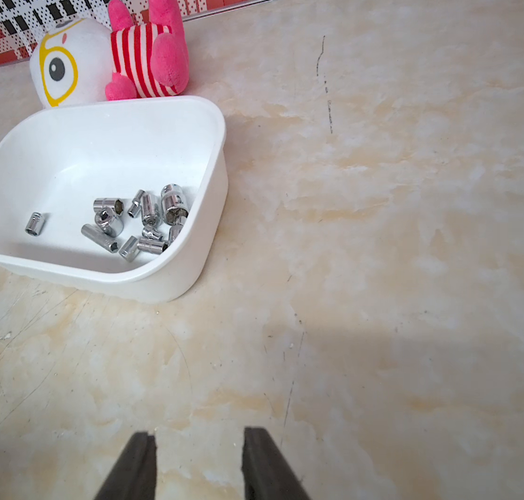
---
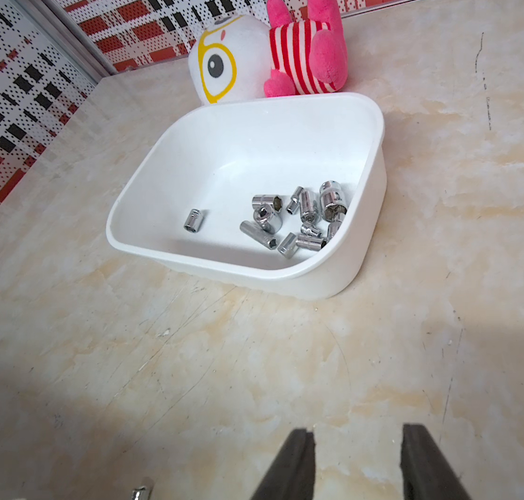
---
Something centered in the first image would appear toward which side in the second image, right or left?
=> right
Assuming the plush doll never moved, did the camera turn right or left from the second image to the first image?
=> right
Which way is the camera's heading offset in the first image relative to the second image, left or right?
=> right
